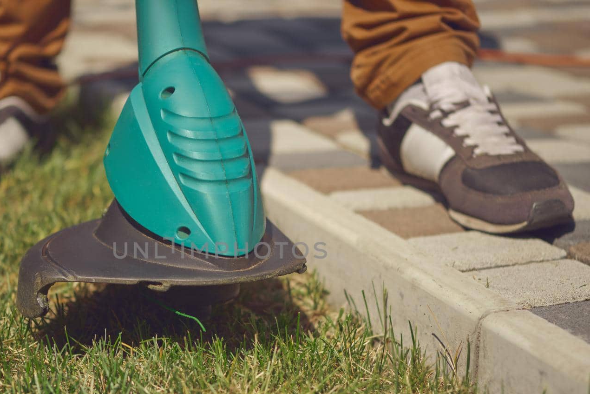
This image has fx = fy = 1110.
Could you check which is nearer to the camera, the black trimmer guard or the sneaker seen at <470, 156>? The black trimmer guard.
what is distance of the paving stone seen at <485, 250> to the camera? Roughly 113.4 centimetres.
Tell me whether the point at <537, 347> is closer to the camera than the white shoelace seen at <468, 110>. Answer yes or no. Yes.
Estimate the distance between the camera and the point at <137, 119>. Roughly 106.0 centimetres.
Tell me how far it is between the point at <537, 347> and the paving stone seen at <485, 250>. Roughly 20.5 centimetres.
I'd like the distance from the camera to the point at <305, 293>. Roughly 121.6 centimetres.
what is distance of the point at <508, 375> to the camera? Roughly 97.2 centimetres.
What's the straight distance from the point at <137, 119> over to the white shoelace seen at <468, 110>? Roughly 40.1 centimetres.
